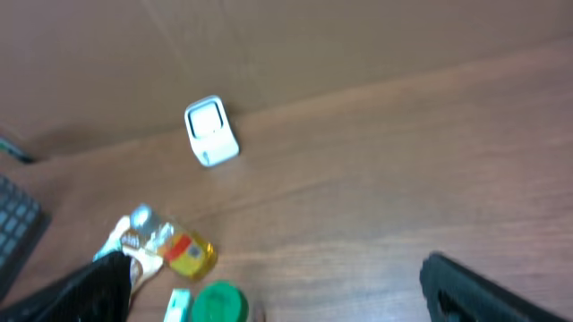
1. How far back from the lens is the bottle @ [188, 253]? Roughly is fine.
~17 in
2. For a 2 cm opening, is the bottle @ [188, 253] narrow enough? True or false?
false
